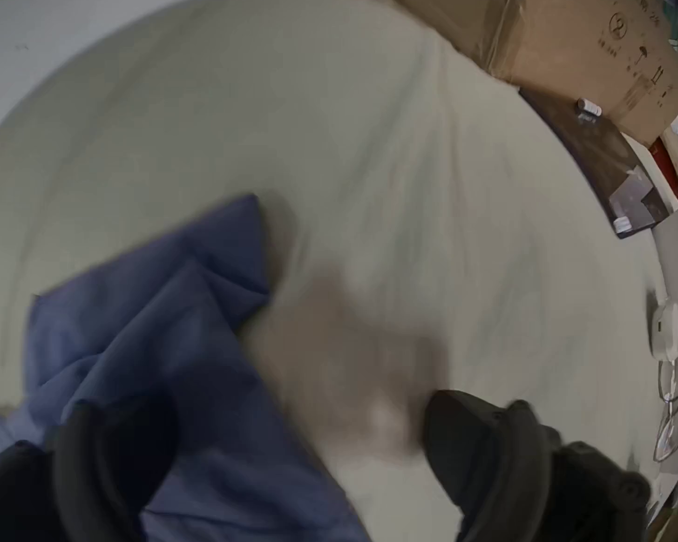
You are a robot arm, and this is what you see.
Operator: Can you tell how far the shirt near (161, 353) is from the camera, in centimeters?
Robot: 6.4
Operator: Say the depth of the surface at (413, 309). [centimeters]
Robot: 10.1
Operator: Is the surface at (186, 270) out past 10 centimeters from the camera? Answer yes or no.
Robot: no
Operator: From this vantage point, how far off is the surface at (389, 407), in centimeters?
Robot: 8.8
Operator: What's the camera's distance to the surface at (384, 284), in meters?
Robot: 0.103
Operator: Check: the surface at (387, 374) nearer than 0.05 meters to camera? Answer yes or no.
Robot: no
